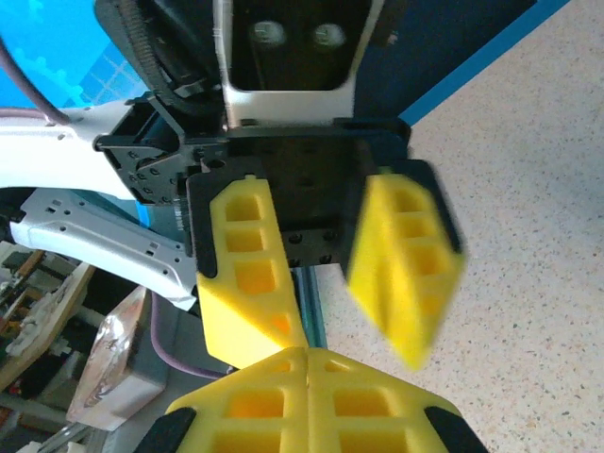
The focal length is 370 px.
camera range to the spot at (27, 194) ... 363 mm.
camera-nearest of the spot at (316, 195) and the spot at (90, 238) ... The spot at (316, 195).
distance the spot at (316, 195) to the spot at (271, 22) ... 69 mm.
